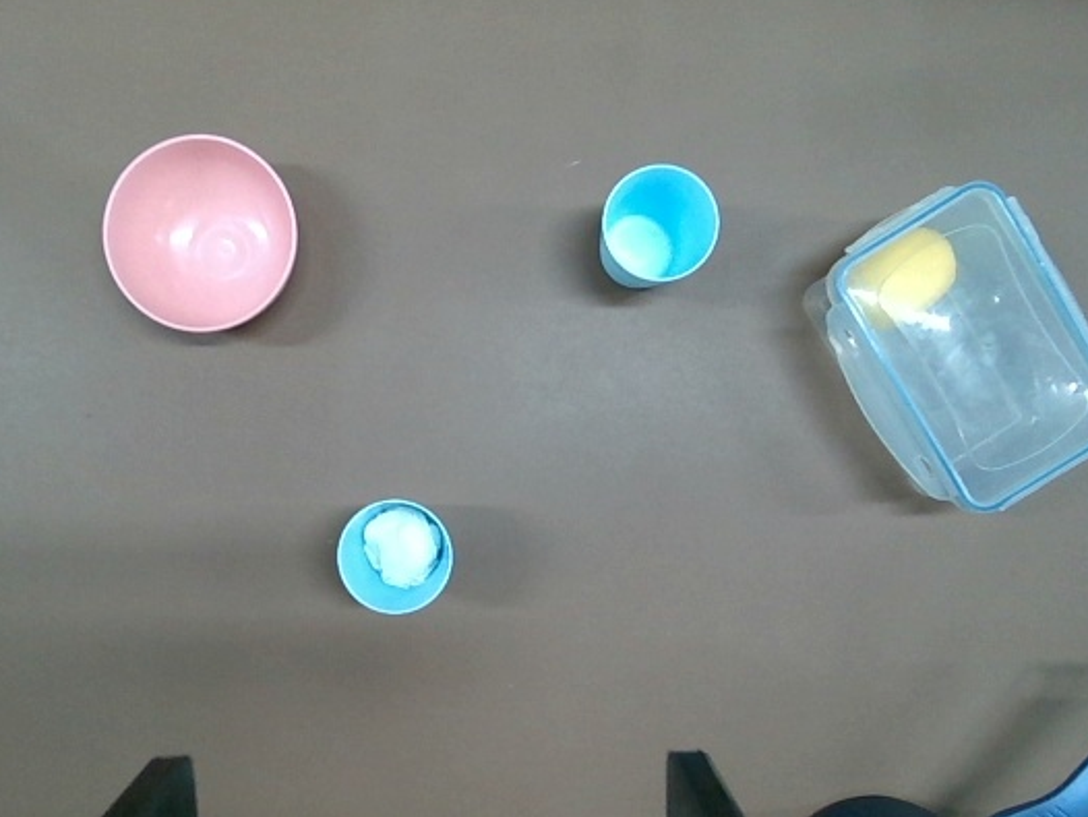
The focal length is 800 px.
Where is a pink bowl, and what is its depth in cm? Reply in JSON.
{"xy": [199, 209], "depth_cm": 57.6}
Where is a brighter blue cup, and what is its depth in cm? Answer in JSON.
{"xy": [658, 216], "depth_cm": 58.2}
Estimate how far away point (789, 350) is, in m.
0.603
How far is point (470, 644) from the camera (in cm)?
61.4
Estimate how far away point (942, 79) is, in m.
0.593
